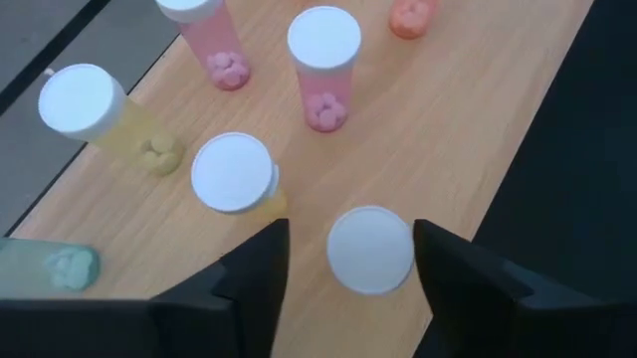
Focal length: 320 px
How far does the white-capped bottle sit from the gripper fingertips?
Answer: 1.2 cm
